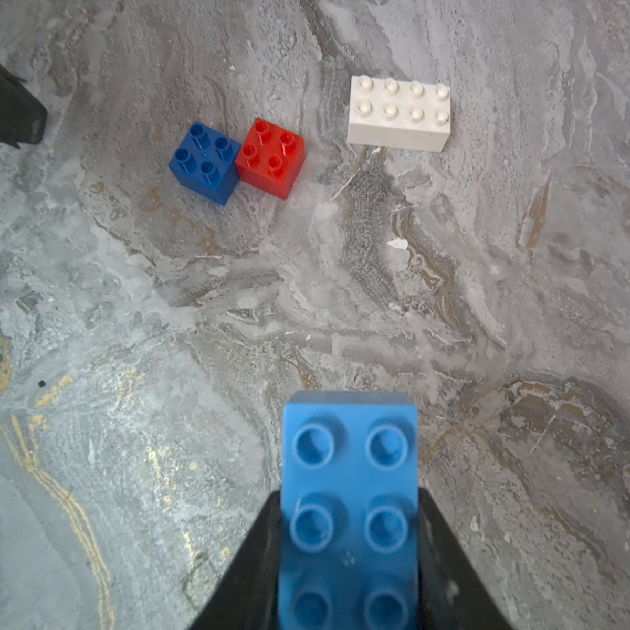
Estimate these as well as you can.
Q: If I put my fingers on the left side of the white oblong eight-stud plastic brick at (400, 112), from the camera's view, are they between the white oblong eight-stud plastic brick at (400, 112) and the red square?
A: Yes
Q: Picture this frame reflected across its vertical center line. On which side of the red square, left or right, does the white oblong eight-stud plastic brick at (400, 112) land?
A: Left
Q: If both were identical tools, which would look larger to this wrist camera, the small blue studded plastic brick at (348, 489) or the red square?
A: The small blue studded plastic brick
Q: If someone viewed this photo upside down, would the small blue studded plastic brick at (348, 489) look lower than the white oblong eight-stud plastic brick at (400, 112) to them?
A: No
